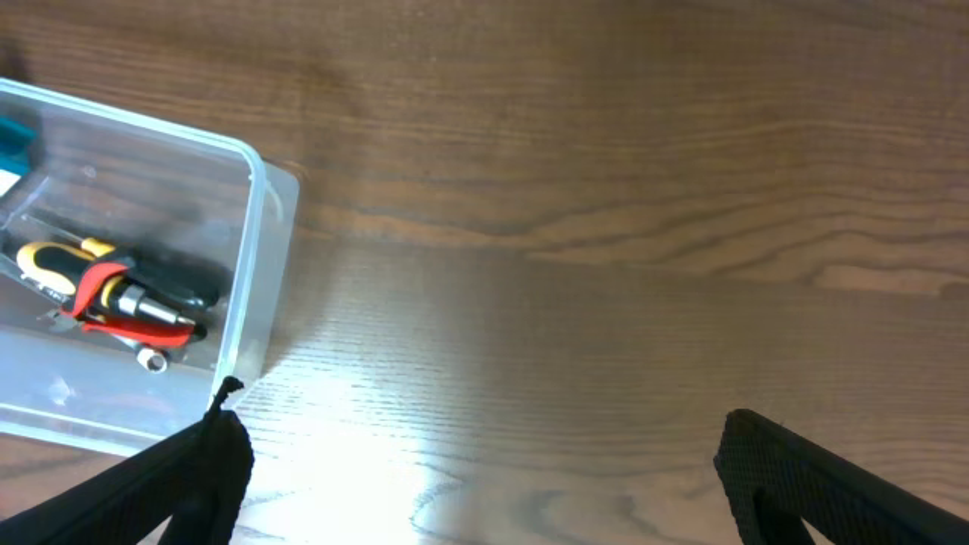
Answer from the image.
Quick check: fingertips to the container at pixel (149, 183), along the approach axis, how far? 27.3 centimeters
Relative to my gripper, is the container on the left or the right? left
